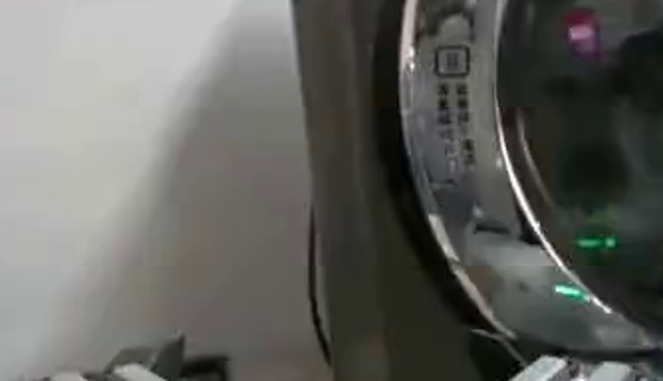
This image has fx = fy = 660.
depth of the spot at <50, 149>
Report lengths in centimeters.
Close to 126.5 cm.
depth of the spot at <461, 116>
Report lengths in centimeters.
Close to 45.0 cm.
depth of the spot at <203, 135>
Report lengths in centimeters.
Close to 125.8 cm.
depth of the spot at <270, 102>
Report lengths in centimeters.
Close to 125.4 cm.
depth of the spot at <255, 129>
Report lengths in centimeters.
Close to 125.7 cm.
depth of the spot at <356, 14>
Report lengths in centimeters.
Close to 49.1 cm.
